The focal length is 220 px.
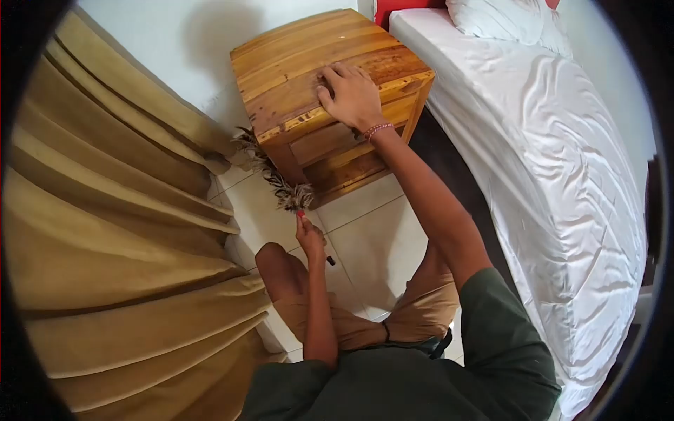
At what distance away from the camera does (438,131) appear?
0.586m

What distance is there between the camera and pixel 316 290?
474 millimetres

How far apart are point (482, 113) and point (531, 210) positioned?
0.256 m

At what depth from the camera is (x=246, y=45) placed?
0.428 m

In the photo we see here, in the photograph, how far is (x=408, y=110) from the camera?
46.7cm

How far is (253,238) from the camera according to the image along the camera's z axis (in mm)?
871

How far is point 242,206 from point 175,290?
22.66 inches

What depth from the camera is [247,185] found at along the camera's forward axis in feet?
3.073

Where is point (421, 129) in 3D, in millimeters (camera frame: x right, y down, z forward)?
(313, -285, 683)

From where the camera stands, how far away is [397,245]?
84.1cm

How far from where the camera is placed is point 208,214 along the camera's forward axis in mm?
703

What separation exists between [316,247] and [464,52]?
2.142 ft

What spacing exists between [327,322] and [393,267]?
449 mm

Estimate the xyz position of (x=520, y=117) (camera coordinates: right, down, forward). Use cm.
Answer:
(43.9, -21.6, 32.6)

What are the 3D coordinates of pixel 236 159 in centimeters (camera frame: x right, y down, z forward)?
(-46.9, -24.0, 94.5)

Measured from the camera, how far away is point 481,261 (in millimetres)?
242
